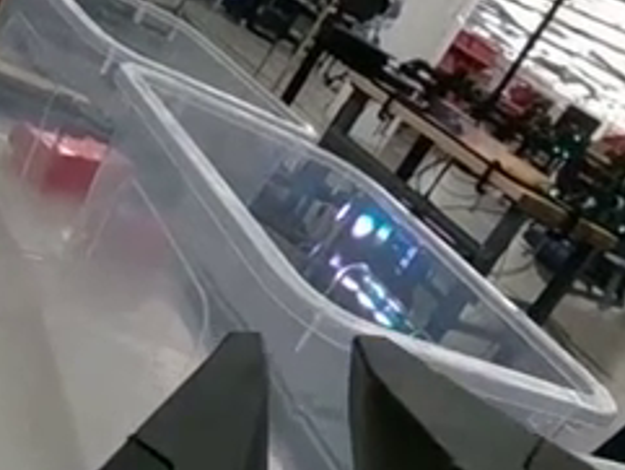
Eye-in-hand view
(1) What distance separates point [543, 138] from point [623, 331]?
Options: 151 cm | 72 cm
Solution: 151 cm
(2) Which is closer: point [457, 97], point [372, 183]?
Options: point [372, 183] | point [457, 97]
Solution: point [372, 183]
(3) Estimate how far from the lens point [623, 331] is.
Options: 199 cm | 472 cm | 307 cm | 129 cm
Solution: 472 cm
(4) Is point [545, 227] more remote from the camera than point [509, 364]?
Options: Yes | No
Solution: Yes
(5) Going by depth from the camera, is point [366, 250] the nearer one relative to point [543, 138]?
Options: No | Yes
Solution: Yes
